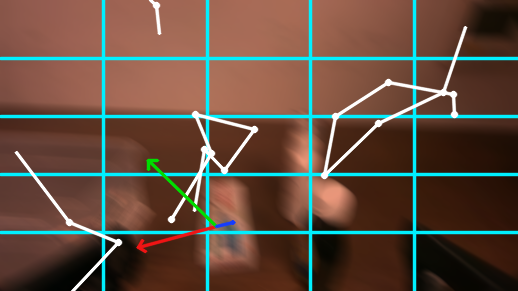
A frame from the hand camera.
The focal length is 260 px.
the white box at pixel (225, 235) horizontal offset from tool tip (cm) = left 3.4
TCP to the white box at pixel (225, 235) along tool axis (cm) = 14.3
